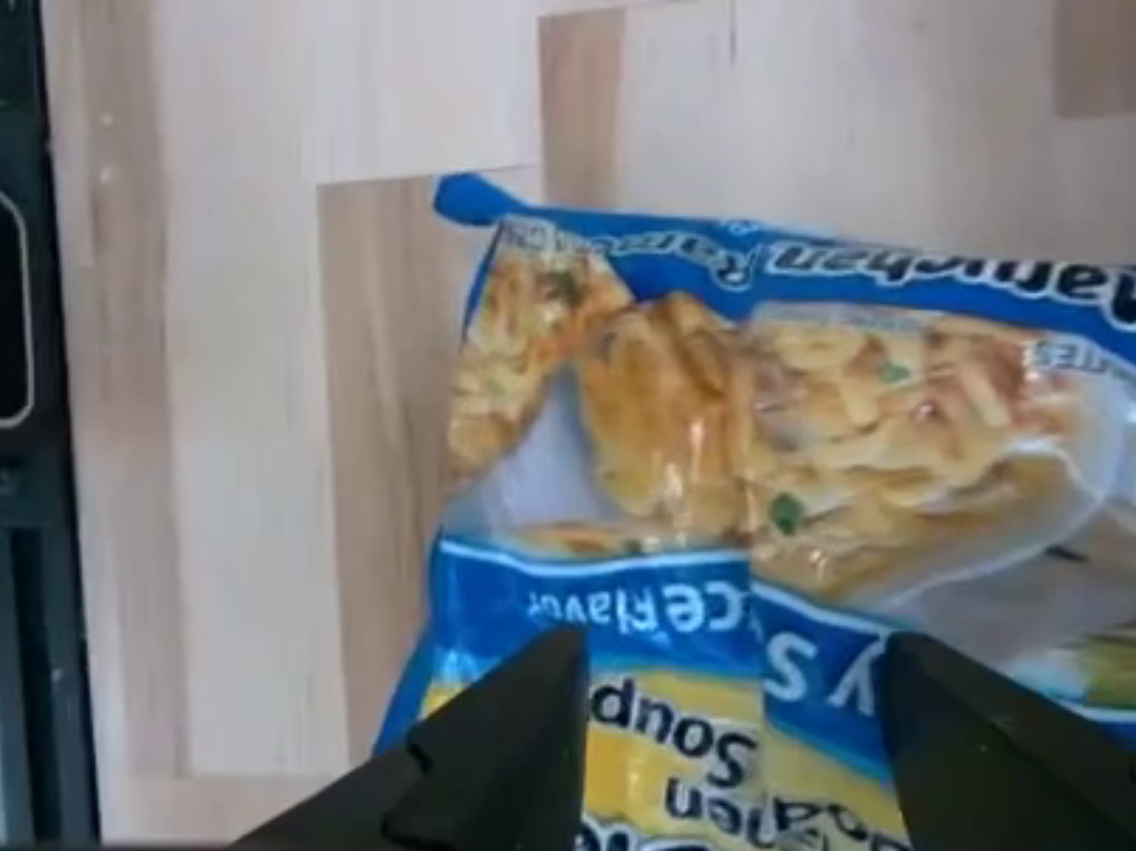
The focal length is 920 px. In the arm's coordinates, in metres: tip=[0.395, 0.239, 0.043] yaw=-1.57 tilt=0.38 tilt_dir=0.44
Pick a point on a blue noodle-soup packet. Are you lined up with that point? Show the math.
Blue noodle-soup packet: at (883, 536)
Spot straight below the gripper: (747, 658)
Offset right in the picture: about 0.016 m
Offset up in the picture: about 0.015 m
Picture right, in the arm's axes = (cos(yaw), sin(yaw)) = (cos(-1.57), sin(-1.57)) = (0.001, -1.000)
Picture up, in the arm's axes = (-sin(yaw), cos(yaw)) = (1.000, 0.001)
Move = offset right * picture right + offset up * picture up = 0.016 * (0.001, -1.000) + 0.015 * (1.000, 0.001) = (0.015, -0.016) m
Target = tip + move = (0.395, 0.239) + (0.015, -0.016) = (0.410, 0.223) m
Length of the move = sqrt(0.015^2 + (-0.016)^2) = 0.022 m
Lined up (within 0.02 m)? 0.022 >= 0.02, so no
